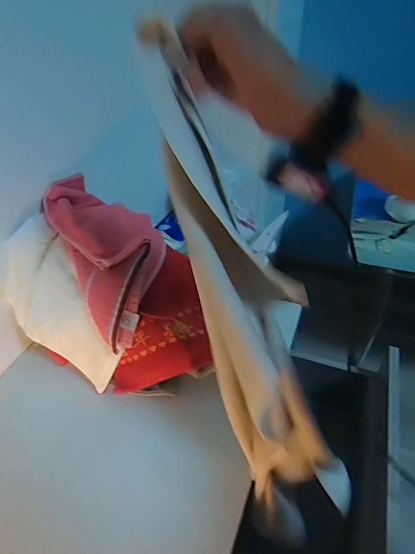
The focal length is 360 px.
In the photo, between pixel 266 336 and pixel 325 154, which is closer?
pixel 325 154

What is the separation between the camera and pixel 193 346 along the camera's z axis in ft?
2.102

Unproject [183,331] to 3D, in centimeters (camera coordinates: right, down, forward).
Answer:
(-4.3, 9.8, 64.0)

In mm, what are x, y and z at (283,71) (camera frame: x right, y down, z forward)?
(66, -179, 312)

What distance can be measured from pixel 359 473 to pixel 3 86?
49.66 inches

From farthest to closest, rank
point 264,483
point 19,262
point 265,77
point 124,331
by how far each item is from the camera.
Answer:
point 19,262 → point 124,331 → point 264,483 → point 265,77

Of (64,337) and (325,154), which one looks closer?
(325,154)

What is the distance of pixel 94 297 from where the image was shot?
0.596 m

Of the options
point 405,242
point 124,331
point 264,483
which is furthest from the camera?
point 405,242

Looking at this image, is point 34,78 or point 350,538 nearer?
point 350,538

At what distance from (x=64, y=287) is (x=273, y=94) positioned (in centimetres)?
48.9

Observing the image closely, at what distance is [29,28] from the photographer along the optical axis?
0.885 meters

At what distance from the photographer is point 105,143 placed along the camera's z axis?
1014 mm

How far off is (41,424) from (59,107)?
82.2cm

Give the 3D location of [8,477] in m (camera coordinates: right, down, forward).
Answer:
(-0.304, 0.306, 0.546)

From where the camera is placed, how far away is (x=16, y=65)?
934mm

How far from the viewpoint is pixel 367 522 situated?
66.6cm

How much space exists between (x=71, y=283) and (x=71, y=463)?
0.970ft

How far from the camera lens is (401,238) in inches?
35.73

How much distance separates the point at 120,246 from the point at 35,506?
1.363ft

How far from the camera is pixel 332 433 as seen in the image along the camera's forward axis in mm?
761

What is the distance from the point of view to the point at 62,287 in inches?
25.51

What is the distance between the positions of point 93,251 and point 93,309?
10.2cm
